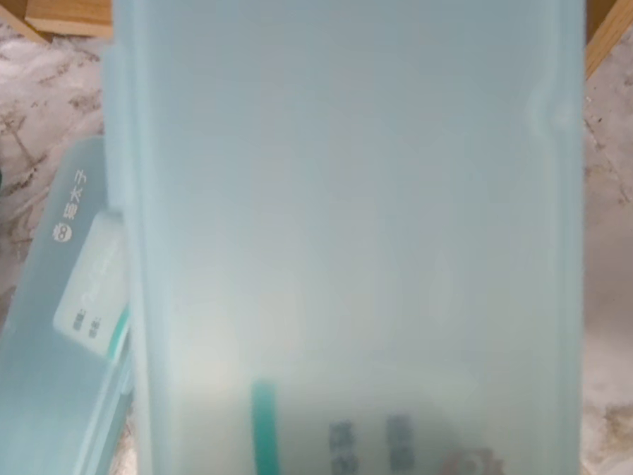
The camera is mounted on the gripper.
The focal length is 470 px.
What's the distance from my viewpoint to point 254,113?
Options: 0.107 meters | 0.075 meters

0.075 meters

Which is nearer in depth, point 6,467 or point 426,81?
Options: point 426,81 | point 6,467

point 426,81

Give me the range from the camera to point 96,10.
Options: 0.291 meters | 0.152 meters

0.291 meters

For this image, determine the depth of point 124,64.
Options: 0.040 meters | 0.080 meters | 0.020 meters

0.080 meters

